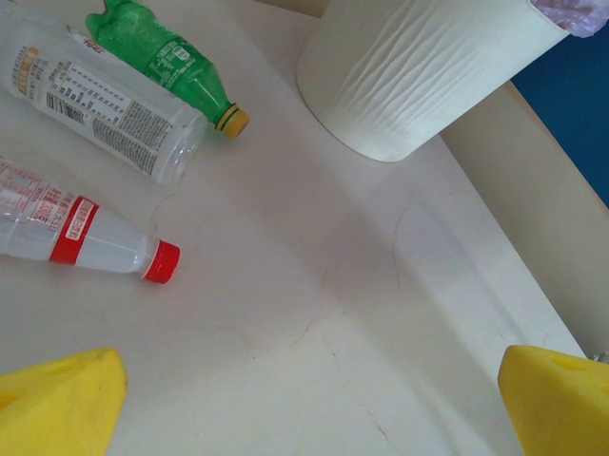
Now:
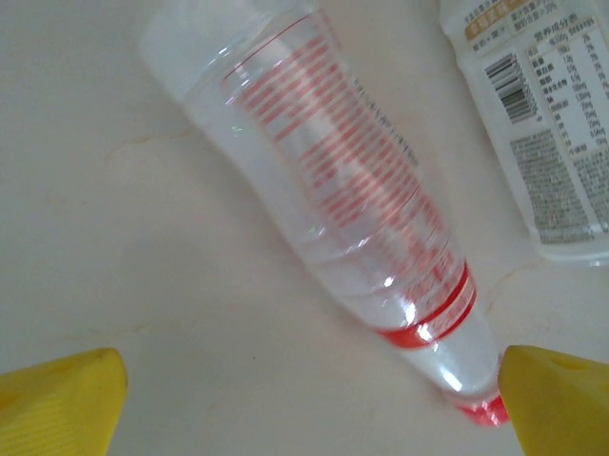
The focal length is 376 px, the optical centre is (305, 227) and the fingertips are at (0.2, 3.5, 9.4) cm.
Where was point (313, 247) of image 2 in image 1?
out of view
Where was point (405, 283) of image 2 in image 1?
[30, 211]
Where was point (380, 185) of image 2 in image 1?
out of view
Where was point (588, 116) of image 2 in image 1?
[106, 103]
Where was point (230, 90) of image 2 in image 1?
out of view
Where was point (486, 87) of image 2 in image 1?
[58, 114]
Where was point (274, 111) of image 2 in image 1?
out of view
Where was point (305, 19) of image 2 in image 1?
out of view
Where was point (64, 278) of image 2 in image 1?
out of view
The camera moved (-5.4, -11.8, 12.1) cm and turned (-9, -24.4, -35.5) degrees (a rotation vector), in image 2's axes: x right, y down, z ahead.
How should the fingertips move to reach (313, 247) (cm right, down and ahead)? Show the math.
In image 1: out of view, so can't triangulate
Estimated depth ≈ 12.8 cm
Right of the camera = (x - centre x) * depth / focal length = (313 - 305) * 12.8 / 376 = 0.3 cm
Down from the camera = (y - centre y) * depth / focal length = (247 - 227) * 12.8 / 376 = 0.7 cm
Offset = (right, down, depth) - fingertips = (0.3, 0.7, 12.8) - (0.2, 3.5, 9.4) = (0.1, -2.8, 3.4) cm
Between the fingers? no
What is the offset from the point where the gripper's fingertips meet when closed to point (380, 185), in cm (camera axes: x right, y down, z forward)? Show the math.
In image 1: out of view, so can't triangulate
Estimated depth ≈ 12.5 cm
Right of the camera = (x - centre x) * depth / focal length = (380 - 305) * 12.5 / 376 = 2.5 cm
Down from the camera = (y - centre y) * depth / focal length = (185 - 227) * 12.5 / 376 = -1.4 cm
Offset = (right, down, depth) - fingertips = (2.5, -1.4, 12.5) - (0.2, 3.5, 9.4) = (2.3, -4.9, 3.1) cm
Between the fingers? no
